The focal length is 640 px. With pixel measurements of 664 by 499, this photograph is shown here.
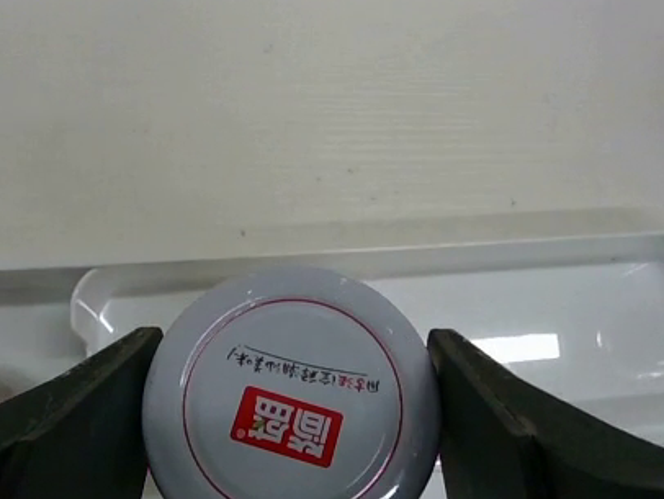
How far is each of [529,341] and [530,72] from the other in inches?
5.19

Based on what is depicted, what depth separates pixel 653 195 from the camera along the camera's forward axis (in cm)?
30.5

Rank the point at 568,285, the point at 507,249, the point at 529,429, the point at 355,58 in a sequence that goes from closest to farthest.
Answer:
the point at 529,429 < the point at 507,249 < the point at 568,285 < the point at 355,58

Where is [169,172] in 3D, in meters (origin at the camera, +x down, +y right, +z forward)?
(-0.033, -0.070, 0.274)

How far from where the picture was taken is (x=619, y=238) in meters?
0.26

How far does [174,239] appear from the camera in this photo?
0.27 metres

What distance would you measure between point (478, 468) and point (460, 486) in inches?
0.59

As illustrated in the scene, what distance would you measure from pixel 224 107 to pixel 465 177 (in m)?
0.11

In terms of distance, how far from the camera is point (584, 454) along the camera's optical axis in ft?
0.24

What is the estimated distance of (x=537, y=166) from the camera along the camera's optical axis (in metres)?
0.30

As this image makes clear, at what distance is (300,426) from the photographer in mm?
117

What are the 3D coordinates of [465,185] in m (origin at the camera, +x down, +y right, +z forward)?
(-0.029, 0.060, 0.292)

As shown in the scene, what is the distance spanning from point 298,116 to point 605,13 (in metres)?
0.17

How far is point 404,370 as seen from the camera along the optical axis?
124mm

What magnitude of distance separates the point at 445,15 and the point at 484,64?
3.1 cm

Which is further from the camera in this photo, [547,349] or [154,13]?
[154,13]

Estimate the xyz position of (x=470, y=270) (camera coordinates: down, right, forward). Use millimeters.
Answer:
(9, 59, 276)

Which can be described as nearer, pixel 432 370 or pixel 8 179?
pixel 432 370

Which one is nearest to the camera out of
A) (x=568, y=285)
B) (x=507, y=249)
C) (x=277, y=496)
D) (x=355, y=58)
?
(x=277, y=496)

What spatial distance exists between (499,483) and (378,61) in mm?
246

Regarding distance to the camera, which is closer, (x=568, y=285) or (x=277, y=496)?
(x=277, y=496)

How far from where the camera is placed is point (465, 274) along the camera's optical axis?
276 mm

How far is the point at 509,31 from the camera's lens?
319mm
